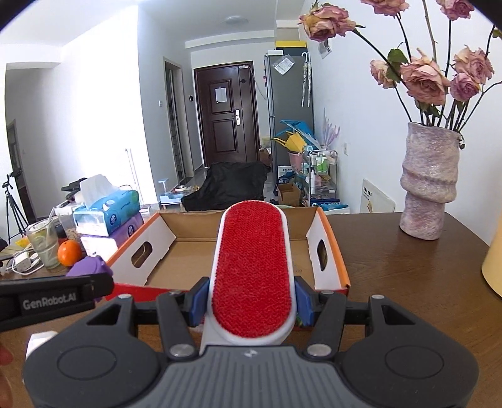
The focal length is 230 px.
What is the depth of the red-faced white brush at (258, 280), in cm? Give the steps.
Actual span ≈ 4.7 cm
Edge pixels: (211, 274), (294, 286)
Span in the image = √((294 − 211)² + (286 − 274)²) = 84 px
Depth = focal length × actual span ÷ span in the image = 230 × 4.7 ÷ 84 = 12.9 cm
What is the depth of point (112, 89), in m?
2.015
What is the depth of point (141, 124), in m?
2.236
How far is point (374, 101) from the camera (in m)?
1.011
